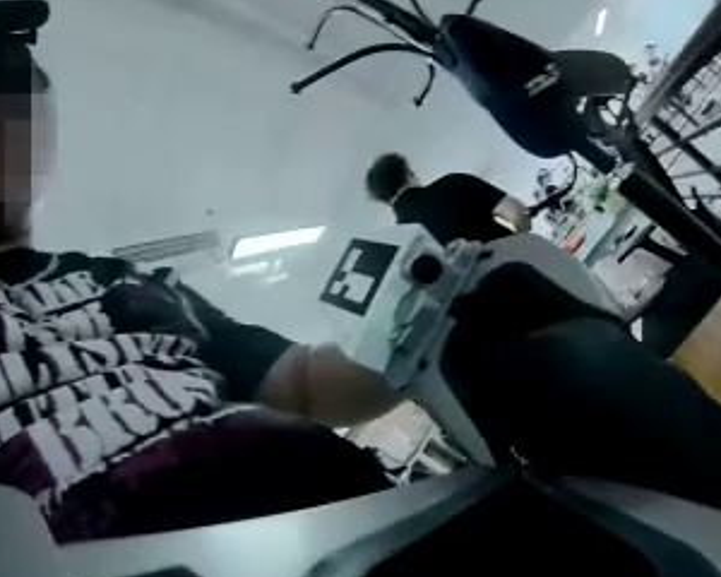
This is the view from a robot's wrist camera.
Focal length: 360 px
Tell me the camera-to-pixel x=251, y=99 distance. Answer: 3.05 meters.
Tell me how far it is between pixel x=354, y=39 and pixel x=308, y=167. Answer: That's roughly 1.43 meters.
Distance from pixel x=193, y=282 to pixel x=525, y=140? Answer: My estimate is 3.08 meters.
